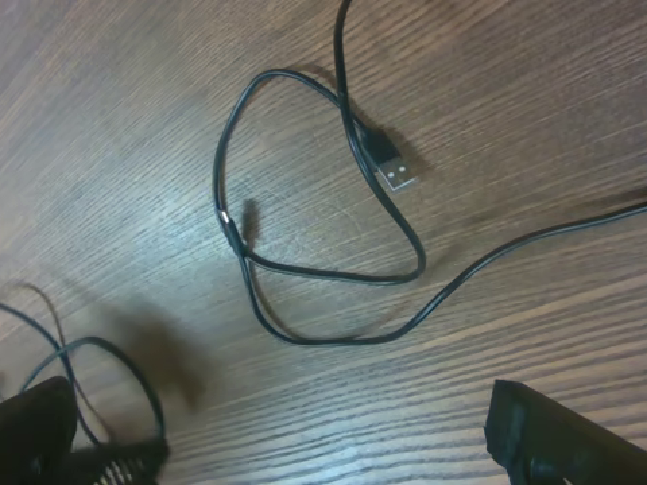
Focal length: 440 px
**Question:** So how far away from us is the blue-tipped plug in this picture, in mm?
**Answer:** I'd need a view that shows the blue-tipped plug, and this one doesn't.

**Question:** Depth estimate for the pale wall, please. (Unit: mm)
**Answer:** I don't see the pale wall anywhere in the frame.

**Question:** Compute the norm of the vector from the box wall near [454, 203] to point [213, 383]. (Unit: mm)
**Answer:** I'd need a view that shows the box wall, and this one doesn't.

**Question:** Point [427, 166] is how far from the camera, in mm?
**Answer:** 203 mm or so.

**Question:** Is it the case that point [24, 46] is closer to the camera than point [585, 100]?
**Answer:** no

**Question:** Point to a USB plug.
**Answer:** [395, 170]

